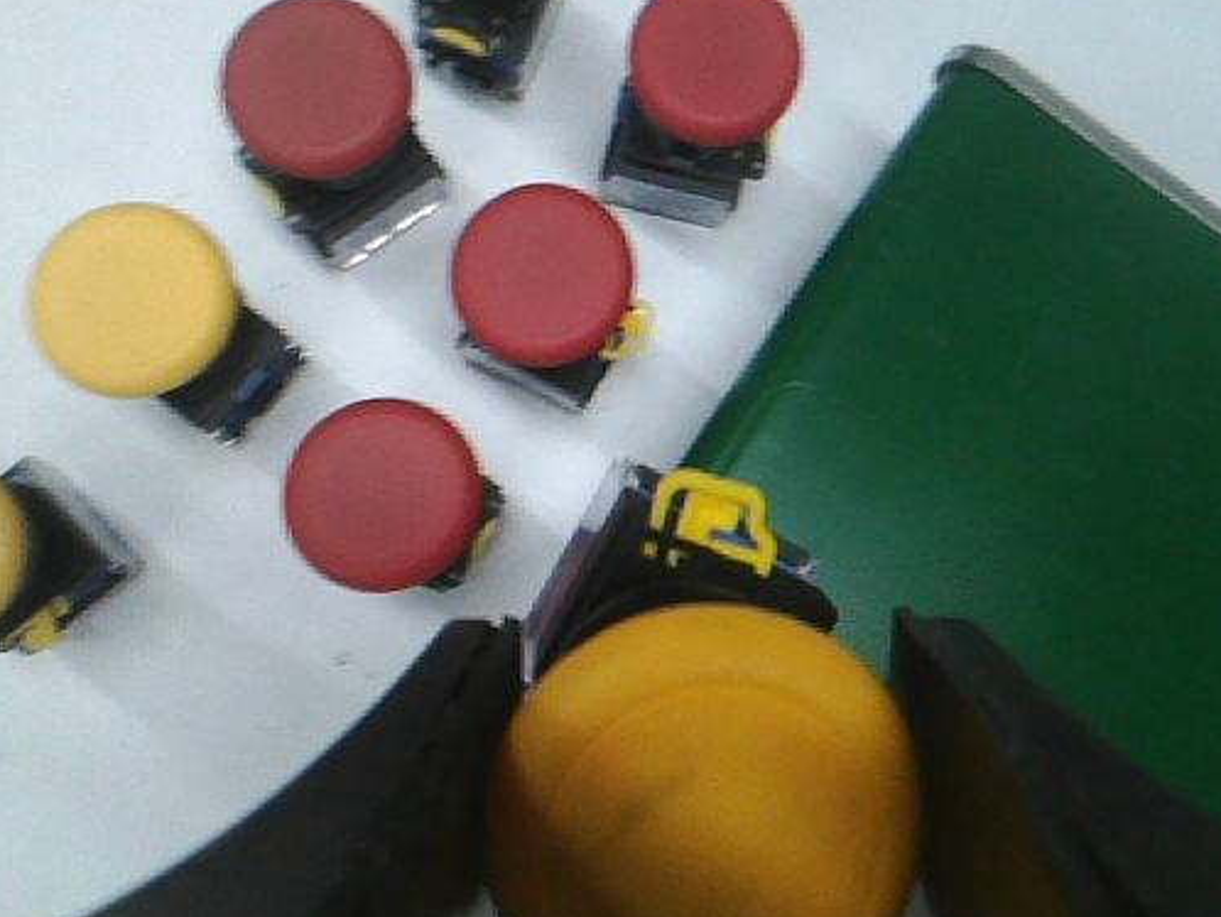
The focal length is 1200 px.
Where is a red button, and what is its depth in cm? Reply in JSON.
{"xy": [319, 87], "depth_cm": 24.5}
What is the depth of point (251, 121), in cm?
24.2
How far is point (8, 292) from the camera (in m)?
0.304
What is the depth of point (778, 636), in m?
0.108
